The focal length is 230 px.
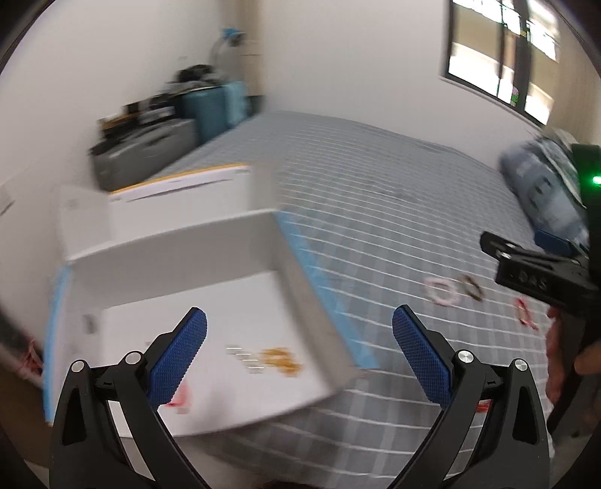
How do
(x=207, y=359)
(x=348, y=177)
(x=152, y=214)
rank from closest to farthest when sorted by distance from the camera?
(x=207, y=359) → (x=152, y=214) → (x=348, y=177)

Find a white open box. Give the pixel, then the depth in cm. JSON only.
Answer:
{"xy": [297, 271], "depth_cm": 27.4}

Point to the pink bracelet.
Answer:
(442, 292)

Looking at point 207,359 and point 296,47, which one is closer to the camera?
point 207,359

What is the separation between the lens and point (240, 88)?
38.54 inches

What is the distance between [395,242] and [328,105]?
3.195 feet

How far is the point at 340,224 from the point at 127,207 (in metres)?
0.494

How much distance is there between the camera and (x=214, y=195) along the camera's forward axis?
0.489 m

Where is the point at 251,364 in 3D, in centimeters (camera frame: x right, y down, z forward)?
(-6.2, 15.2, 27.0)

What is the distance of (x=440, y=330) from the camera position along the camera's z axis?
311 millimetres

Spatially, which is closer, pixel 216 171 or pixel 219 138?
pixel 216 171

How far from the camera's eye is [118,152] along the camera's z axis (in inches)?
21.86

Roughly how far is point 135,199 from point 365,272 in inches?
20.17

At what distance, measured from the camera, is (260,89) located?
3.455 feet

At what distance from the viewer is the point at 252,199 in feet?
1.697

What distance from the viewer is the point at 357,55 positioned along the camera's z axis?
848 millimetres

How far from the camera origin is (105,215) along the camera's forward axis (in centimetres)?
36.5

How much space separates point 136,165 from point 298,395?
0.841m

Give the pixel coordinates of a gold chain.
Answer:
[282, 361]

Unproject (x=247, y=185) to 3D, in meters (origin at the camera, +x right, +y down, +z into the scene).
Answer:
(-0.117, -0.143, 0.512)
